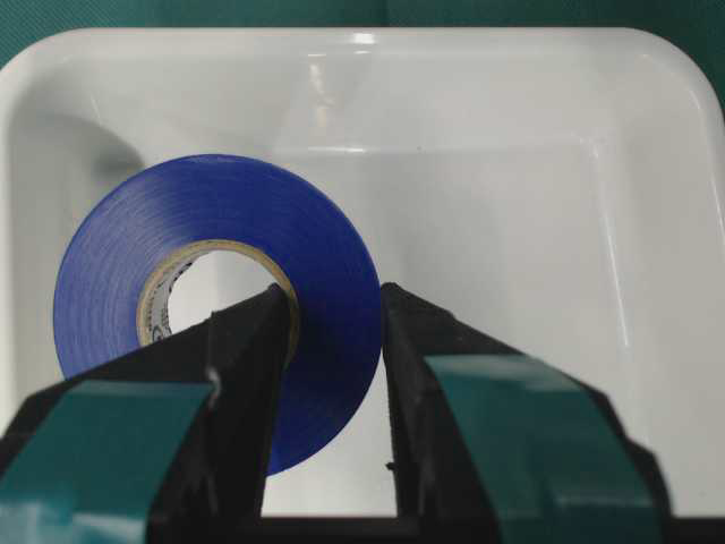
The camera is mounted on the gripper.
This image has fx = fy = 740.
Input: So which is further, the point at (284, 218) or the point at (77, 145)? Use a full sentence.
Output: In terms of distance to the camera, between the point at (284, 218) and the point at (77, 145) the larger belongs to the point at (77, 145).
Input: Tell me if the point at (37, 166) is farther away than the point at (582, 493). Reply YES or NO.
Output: YES.
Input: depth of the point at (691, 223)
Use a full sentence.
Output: The range from the camera to the point at (691, 223) is 23.9 centimeters.
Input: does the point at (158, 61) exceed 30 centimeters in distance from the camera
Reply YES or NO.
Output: NO.
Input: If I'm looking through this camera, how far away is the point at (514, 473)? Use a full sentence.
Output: The camera depth at the point at (514, 473) is 7.8 centimeters.
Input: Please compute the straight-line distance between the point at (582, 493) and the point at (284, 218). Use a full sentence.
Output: The point at (284, 218) lies at a distance from the point at (582, 493) of about 8.3 centimeters.
